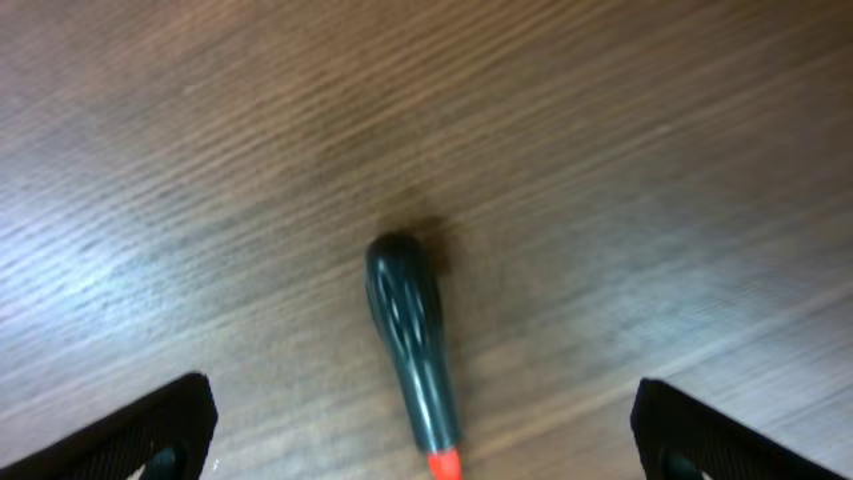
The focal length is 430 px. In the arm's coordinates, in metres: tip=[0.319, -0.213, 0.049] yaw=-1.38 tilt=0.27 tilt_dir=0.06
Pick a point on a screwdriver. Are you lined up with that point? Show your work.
Screwdriver: at (404, 299)
Where the gripper would land: (418, 325)
Error right in the image ≈ -0.004 m
Error up in the image ≈ 0.009 m
Image right, in the arm's axes = (cos(yaw), sin(yaw)) = (cos(-1.38), sin(-1.38)) = (0.190, -0.982)
Image up, in the arm's axes = (-sin(yaw), cos(yaw)) = (0.982, 0.190)
Move = error right * image right + error up * image up = -0.004 * (0.190, -0.982) + 0.009 * (0.982, 0.190) = (0.008, 0.006) m
Goal = tip + move = (0.319, -0.213) + (0.008, 0.006) = (0.327, -0.207) m
Distance to move = sqrt(0.008^2 + 0.006^2) = 0.010 m
Lined up (within 0.02 m)? 0.010 < 0.02, so yes
